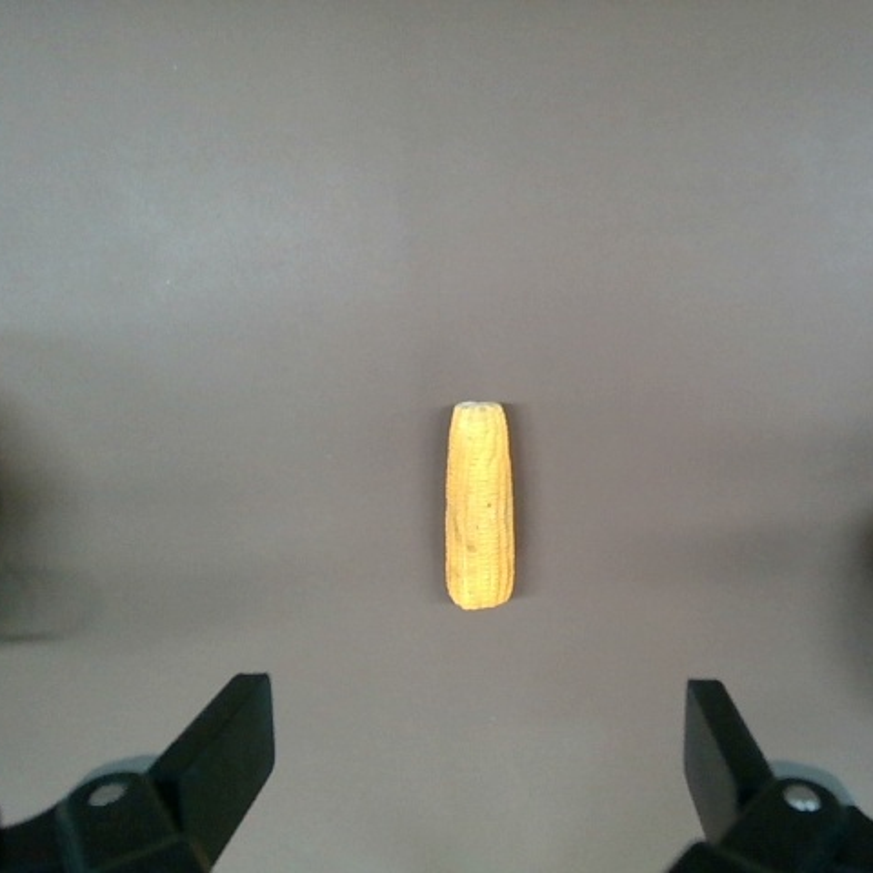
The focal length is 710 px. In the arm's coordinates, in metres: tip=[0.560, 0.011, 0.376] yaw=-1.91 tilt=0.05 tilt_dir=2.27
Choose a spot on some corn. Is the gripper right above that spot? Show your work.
Corn: at (481, 513)
Where the gripper would land: (526, 437)
Gap right in the image ≈ -0.032 m
Gap up in the image ≈ -0.048 m
Image right, in the arm's axes = (cos(yaw), sin(yaw)) = (cos(-1.91), sin(-1.91)) = (-0.333, -0.943)
Image up, in the arm's axes = (-sin(yaw), cos(yaw)) = (0.943, -0.333)
Move = gap right × image right + gap up × image up = -0.032 × (-0.333, -0.943) + (-0.048) × (0.943, -0.333) = (-0.035, 0.046) m
Goal = tip + move = (0.560, 0.011) + (-0.035, 0.046) = (0.525, 0.057) m
Length of the move = √((-0.035)² + 0.046²) = 0.058 m
Lined up (within 0.02 m)? 0.058 ≥ 0.02, so no
